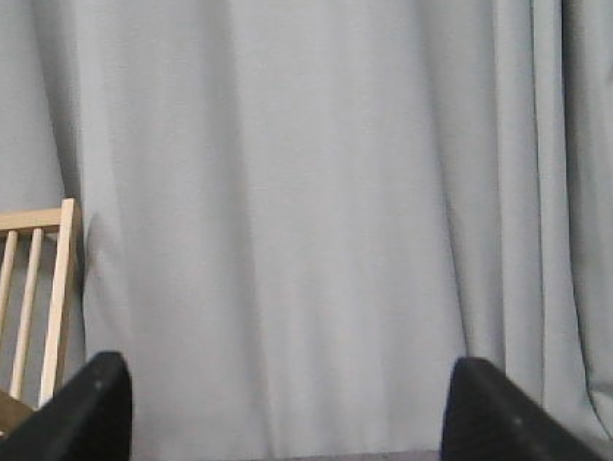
Could you work out the distance between point (389, 190) and point (151, 449)? Report lengths in centimetres. A rough figure will do. Just the number.
34

Depth reading at point (151, 449)? Report lengths in centimetres. A rough figure will do. Just the number.
71

How much distance separates the camera from point (323, 113)? Report lengths in centimetres. A rough figure will do. Just the number.
63

Range to point (525, 198)? Report lengths in centimetres. A rough figure will do. Just the number.
62

How far is point (280, 372) located from point (81, 260)? Report lengths in centimetres. A rough figure will do. Just the number.
22

Depth estimate for point (81, 260), please. Report lengths in centimetres. A rough figure will do. Just the number.
66

Based on this photo, what's the distance between point (525, 198) and point (72, 165)? Report lengths in centimetres. A rough figure will do. Just the number.
40

